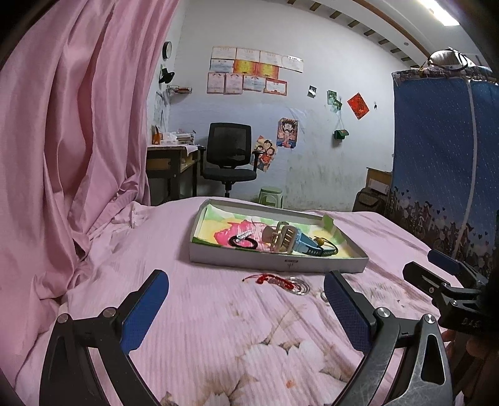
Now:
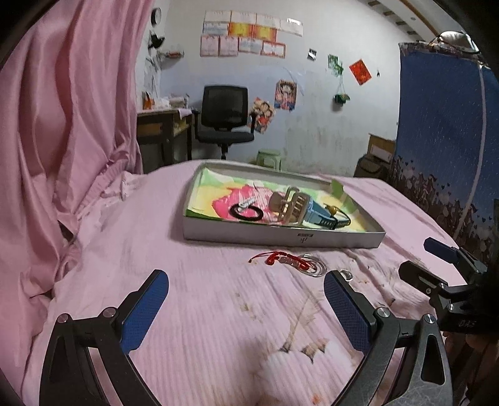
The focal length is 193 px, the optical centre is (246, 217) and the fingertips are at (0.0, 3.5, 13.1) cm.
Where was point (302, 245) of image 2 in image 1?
[290, 270]
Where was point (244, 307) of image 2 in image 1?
[235, 313]
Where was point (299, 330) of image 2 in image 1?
[279, 331]
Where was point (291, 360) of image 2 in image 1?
[270, 351]
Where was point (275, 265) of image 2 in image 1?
[264, 284]
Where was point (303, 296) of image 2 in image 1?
[285, 308]
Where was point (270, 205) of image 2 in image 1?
[263, 237]
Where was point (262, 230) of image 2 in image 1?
[254, 256]
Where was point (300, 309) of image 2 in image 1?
[281, 316]
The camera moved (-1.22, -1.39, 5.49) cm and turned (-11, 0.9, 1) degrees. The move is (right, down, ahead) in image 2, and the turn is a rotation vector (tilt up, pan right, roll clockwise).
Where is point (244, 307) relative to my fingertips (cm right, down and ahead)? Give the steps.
Match in image 1: (235, 313)
Lens distortion: small
Without the rotation = (235, 313) rotated by (11, -0.9, -1) degrees = (234, 271)
Shift in y = 271 − 307 = -36 px
Pixels from centre = 271 − 217 = 54 px
Depth = (focal length × move down − pixels from centre × move ahead) / shift = (193 × (-1.39) − 54 × 5.49) / (-36) = (-268.27 − 296.46) / (-36) = -564.73 / (-36) = 15.7 cm
Right of the camera ≈ -0.2 cm
Down from the camera ≈ 7.9 cm
Offset = (right, down, depth) − fingertips = (-0.2, 7.9, 15.7) − (0.0, 3.5, 13.1) = (-0.2, 4.4, 2.6) cm
Between the fingers? no
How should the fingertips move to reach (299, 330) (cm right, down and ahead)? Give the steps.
Match in image 1: (279, 331)
Lens distortion: significant, but it mostly cancels in the depth
Without the rotation = (279, 331) rotated by (11, -0.9, -1) degrees = (275, 285)
Shift in y = 285 − 330 = -45 px
Pixels from centre = 285 − 217 = 68 px
Depth = (focal length × move down − pixels from centre × move ahead) / shift = (193 × (-1.39) − 68 × 5.49) / (-45) = (-268.27 − 373.32) / (-45) = -641.59 / (-45) = 14.3 cm
Right of the camera ≈ 4.6 cm
Down from the camera ≈ 9.9 cm
Offset = (right, down, depth) − fingertips = (4.6, 9.9, 14.3) − (0.0, 3.5, 13.1) = (4.6, 6.4, 1.2) cm
Between the fingers? no
